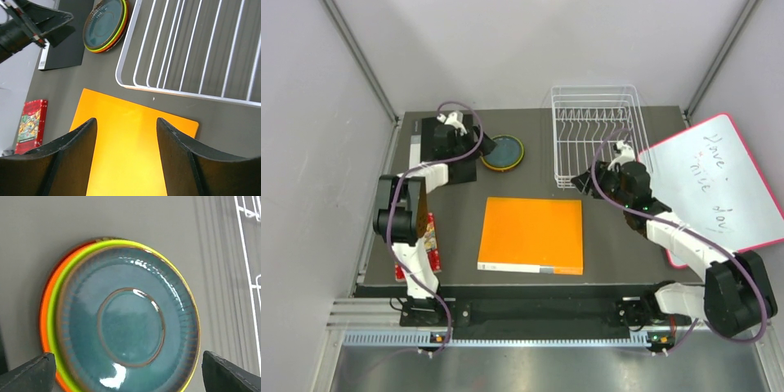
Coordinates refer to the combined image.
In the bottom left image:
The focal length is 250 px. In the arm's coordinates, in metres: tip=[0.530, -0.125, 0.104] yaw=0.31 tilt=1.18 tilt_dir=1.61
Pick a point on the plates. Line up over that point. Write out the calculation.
Plates: at (129, 325)
Where the gripper would land: (90, 363)
Error right in the image ~ 0.037 m
Error up in the image ~ 0.034 m
Image right, in the arm's axes = (cos(yaw), sin(yaw)) = (cos(0.31), sin(0.31)) = (0.952, 0.305)
Image up, in the arm's axes = (-sin(yaw), cos(yaw)) = (-0.305, 0.952)
Move = error right * image right + error up * image up = 0.037 * (0.952, 0.305) + 0.034 * (-0.305, 0.952) = (0.025, 0.044) m
Goal = tip + move = (0.530, -0.125) + (0.025, 0.044) = (0.555, -0.081) m
Length of the move = sqrt(0.025**2 + 0.044**2) = 0.051 m
Lined up before the move (within 0.02 m)? 0.051 >= 0.02, so no
